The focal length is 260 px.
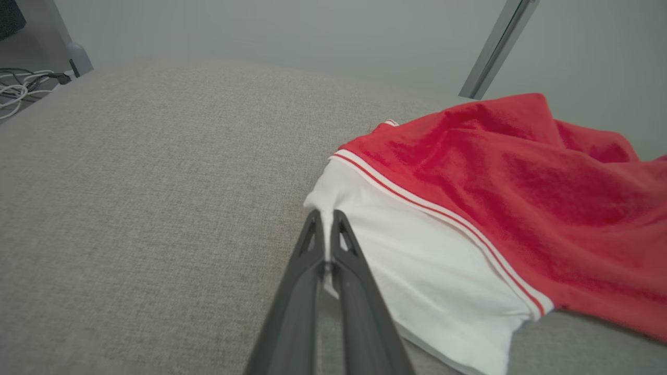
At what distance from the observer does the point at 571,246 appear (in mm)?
152

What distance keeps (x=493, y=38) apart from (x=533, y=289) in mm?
600

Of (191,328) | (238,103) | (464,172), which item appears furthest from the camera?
(238,103)

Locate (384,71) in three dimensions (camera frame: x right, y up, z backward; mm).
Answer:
(120, 262, -608)

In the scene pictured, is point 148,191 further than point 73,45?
No

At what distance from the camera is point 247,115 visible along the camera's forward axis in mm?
236

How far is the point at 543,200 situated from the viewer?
0.566ft

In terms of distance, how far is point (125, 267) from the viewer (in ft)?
0.429

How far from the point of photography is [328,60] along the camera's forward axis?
596mm

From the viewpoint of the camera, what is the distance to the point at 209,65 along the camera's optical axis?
1.042 ft

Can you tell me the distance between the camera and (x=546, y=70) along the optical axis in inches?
23.12

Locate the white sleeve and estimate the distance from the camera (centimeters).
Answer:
[417,260], 14.0 centimeters

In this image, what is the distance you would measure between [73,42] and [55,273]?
764 mm

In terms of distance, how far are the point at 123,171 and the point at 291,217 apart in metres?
0.122

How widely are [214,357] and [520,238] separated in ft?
0.590

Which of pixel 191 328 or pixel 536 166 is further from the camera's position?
pixel 536 166

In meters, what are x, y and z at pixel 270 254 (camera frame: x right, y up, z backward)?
(-0.035, -0.041, -0.145)

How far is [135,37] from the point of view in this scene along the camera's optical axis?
22.56 inches
